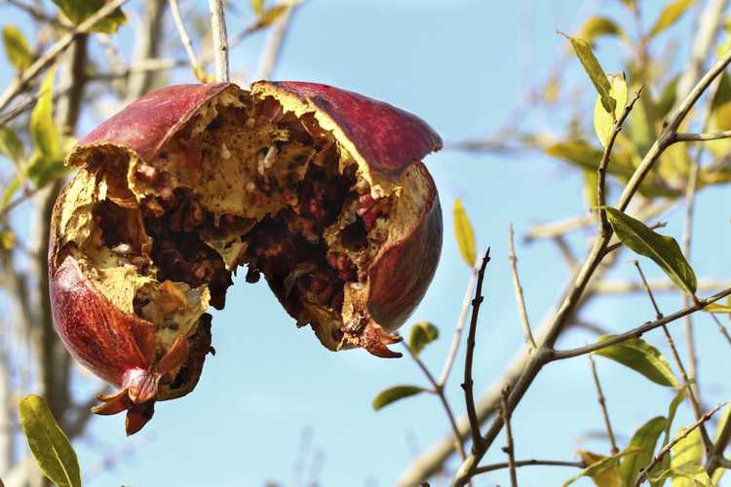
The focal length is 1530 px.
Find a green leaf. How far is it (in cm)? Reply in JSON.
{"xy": [654, 248], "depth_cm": 37.4}
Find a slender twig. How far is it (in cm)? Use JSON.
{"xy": [472, 351], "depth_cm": 36.4}
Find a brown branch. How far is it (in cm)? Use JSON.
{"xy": [519, 292], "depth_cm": 41.5}
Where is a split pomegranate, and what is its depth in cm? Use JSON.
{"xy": [233, 213], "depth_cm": 43.5}
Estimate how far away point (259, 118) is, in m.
0.42
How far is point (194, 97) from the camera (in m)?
0.38
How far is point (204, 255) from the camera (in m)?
0.44
